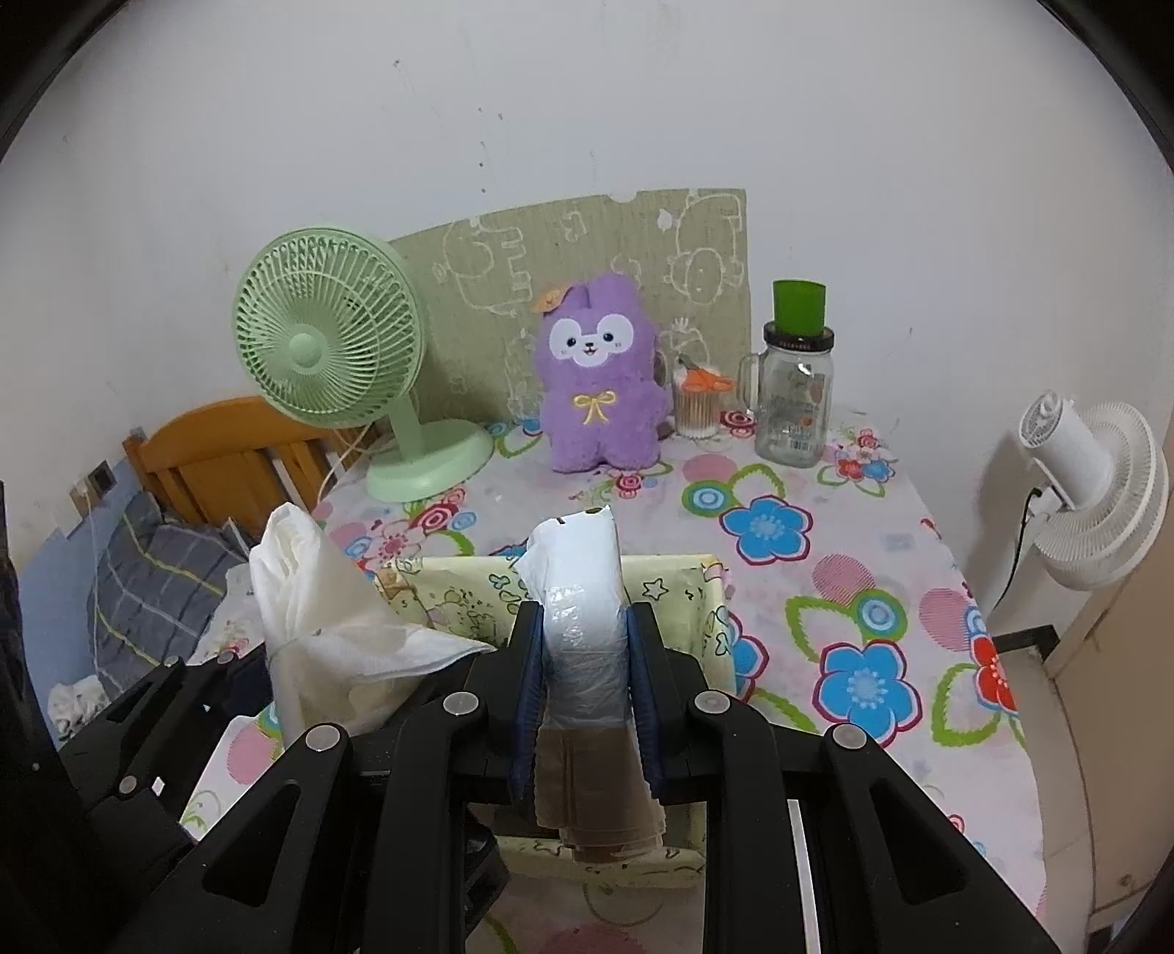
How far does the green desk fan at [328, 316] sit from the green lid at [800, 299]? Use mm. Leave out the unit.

428

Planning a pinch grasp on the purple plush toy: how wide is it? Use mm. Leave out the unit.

123

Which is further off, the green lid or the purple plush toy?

purple plush toy

